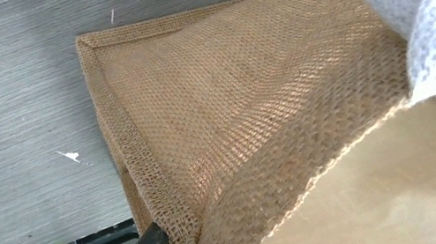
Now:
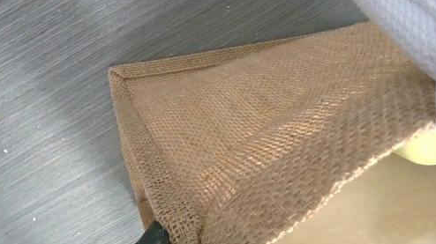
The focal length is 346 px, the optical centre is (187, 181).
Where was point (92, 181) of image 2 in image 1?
[18, 14]
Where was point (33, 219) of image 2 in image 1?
out of view
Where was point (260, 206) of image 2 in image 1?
moved
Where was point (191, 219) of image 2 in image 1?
moved
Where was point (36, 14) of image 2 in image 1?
out of view
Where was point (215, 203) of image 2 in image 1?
moved
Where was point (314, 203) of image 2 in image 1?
moved
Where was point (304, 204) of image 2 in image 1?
moved
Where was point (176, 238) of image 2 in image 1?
moved
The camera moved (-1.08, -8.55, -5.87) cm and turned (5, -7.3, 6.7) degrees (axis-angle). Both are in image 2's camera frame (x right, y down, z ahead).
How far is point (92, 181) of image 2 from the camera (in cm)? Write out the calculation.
In image 1: (18, 14)
Lens distortion: small
Without the rotation = (18, 14) rotated by (-5, 7.3, -6.7) degrees = (59, 74)
Parallax in y = 74 - 181 = -107 px
Pixels from centre = 74 - 181 = -107 px
Depth = (focal length × move down - pixels from centre × move ahead) / parallax = (346 × (-8.55) - (-107) × (-5.87)) / (-107) = (-2958.3 - 628.09) / (-107) = -3586.39 / (-107) = 33.5 cm
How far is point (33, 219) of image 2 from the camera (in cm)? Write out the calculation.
In image 1: out of view, so can't triangulate
Estimated depth ≈ 33.1 cm
